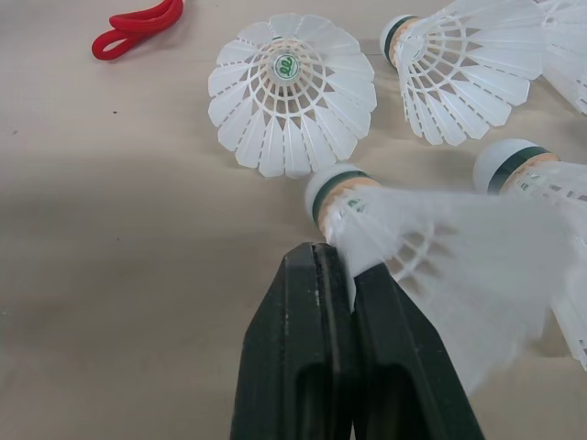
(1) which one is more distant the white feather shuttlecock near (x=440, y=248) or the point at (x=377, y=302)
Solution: the white feather shuttlecock near (x=440, y=248)
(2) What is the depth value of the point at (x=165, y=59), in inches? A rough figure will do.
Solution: ~8 in
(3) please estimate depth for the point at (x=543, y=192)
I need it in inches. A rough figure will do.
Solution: ~5 in
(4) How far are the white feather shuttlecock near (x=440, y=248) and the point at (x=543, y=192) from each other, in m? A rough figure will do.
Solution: ~0.04 m
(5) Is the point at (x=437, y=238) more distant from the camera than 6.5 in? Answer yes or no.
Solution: no
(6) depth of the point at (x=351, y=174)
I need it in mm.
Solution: ~127 mm
